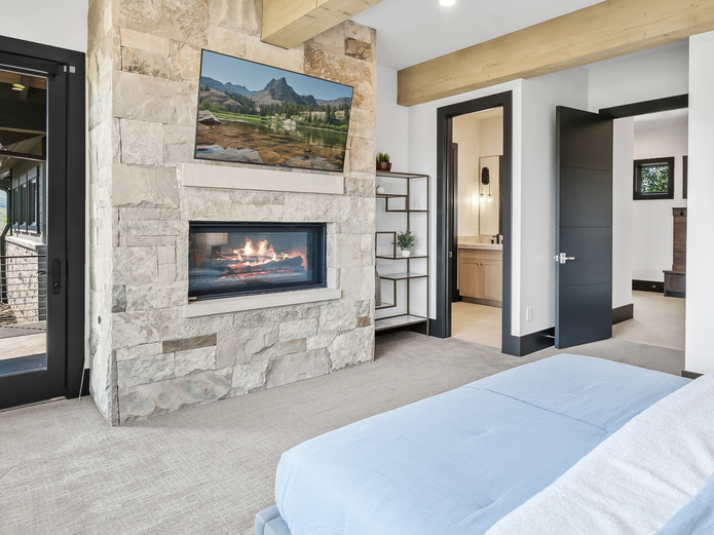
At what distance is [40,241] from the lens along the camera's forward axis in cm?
342

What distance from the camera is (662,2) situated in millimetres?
3105

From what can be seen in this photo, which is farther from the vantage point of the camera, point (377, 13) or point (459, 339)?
point (459, 339)

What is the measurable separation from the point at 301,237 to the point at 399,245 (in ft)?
5.07

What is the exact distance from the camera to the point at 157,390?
3.22 meters

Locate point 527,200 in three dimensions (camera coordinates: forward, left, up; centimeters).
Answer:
(447, -158, 62)

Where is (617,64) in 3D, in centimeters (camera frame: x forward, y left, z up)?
(467, -260, 202)

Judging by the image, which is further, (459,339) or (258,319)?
(459,339)

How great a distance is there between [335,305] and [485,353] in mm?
1523

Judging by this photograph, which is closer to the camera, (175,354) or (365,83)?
(175,354)

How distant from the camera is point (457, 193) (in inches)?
301

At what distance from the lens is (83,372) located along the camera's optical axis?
11.7 feet

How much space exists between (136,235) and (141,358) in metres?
0.74

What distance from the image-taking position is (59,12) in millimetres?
3315

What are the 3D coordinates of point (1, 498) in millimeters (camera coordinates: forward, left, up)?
(2350, 1519, -986)

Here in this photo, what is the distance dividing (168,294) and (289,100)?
158cm

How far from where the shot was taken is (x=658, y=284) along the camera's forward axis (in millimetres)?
7985

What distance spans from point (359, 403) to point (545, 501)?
233cm

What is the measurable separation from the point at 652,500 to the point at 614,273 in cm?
525

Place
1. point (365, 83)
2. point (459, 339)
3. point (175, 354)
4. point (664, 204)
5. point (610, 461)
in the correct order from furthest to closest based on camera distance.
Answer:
point (664, 204) > point (459, 339) > point (365, 83) > point (175, 354) > point (610, 461)

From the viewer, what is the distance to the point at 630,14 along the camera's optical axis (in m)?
3.27

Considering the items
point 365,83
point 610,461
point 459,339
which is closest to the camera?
point 610,461

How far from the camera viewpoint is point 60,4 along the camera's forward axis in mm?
3311
